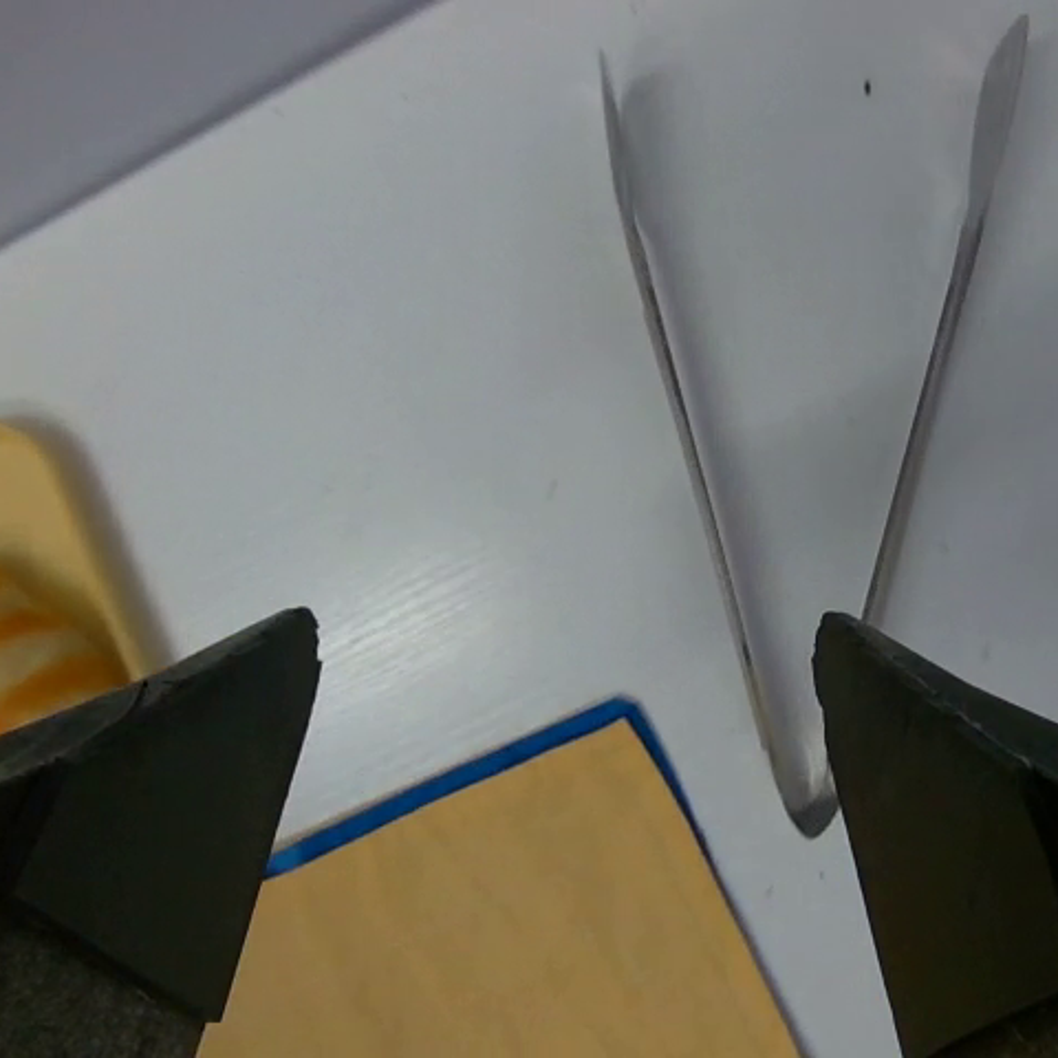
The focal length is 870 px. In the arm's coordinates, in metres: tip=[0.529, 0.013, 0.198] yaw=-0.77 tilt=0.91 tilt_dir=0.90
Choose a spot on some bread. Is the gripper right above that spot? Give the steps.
Bread: at (5, 662)
Going straight down, the gripper lands at: (647, 589)
Offset right in the image ~ -0.228 m
Offset up in the image ~ -0.026 m
Image right, in the arm's axes = (cos(yaw), sin(yaw)) = (cos(-0.77), sin(-0.77)) = (0.718, -0.696)
Image up, in the arm's axes = (-sin(yaw), cos(yaw)) = (0.696, 0.718)
Move = offset right * image right + offset up * image up = -0.228 * (0.718, -0.696) + (-0.026) * (0.696, 0.718) = (-0.182, 0.140) m
New position = tip + move = (0.529, 0.013) + (-0.182, 0.140) = (0.347, 0.153) m
Distance to move = sqrt((-0.182)**2 + 0.140**2) = 0.230 m
Lined up (within 0.02 m)? 0.230 >= 0.02, so no
